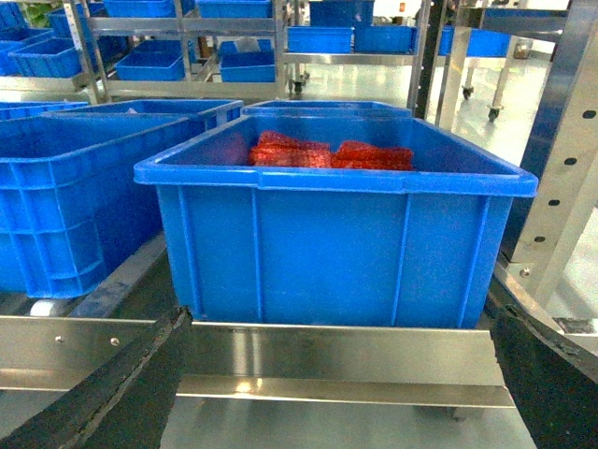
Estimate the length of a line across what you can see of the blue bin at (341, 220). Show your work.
Real span ≈ 30.9 cm
Edges: (162, 216), (504, 224)
Span in the image = √((504 - 162)² + (224 - 216)²) = 342 px
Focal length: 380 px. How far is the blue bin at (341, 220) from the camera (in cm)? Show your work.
Distance = focal length × real span / span in the image = 380 × 30.9 / 342 = 34.3 cm
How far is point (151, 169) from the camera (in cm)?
32.0
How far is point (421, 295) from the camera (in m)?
0.36
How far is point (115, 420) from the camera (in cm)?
6.7
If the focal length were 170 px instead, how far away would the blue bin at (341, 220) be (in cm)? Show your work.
Distance = focal length × real span / span in the image = 170 × 30.9 / 342 = 15.4 cm
